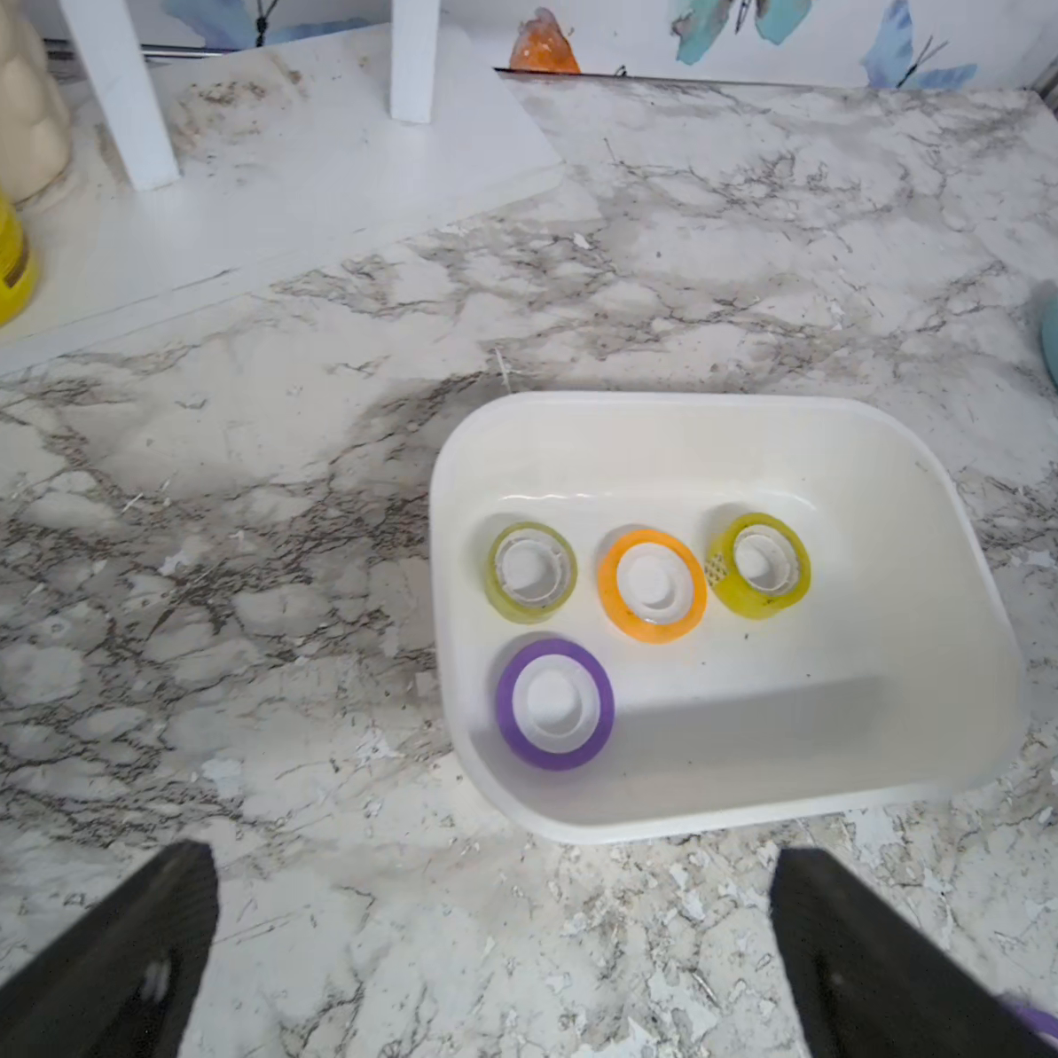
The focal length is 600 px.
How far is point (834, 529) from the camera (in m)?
0.324
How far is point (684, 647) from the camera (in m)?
0.291
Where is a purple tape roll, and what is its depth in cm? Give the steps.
Location: (552, 760)
Endpoints: (496, 704), (614, 704)
Apparent span = 614 - 496 = 118 px
Real span ≈ 5.3 cm
Distance from the camera = focal length × real span / apparent span = 600 × 5.3 / 118 = 26.9 cm
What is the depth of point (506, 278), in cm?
35.4
